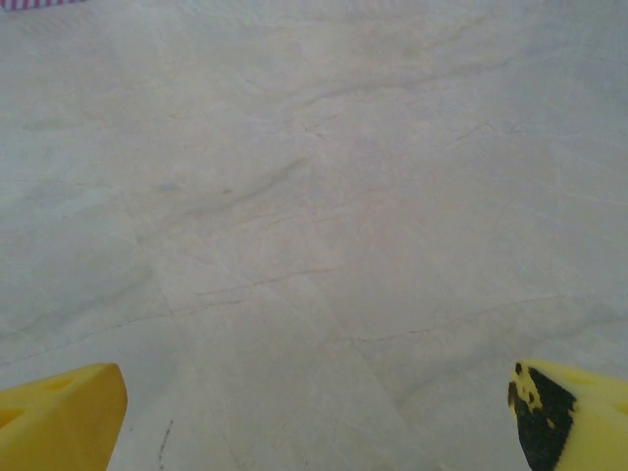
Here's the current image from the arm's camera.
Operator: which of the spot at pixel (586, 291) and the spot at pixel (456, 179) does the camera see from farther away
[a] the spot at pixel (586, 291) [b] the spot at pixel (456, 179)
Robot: b
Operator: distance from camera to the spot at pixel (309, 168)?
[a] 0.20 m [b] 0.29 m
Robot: a
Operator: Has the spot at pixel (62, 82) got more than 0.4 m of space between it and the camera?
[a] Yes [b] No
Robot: b
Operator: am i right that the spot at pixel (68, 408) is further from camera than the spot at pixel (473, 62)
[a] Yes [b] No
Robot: b
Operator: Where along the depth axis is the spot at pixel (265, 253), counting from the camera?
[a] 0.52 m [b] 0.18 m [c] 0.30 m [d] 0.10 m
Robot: b
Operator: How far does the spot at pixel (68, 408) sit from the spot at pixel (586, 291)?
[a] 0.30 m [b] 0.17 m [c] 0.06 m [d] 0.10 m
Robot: b
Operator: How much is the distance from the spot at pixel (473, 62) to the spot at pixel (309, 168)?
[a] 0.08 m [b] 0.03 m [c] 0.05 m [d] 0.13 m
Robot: d
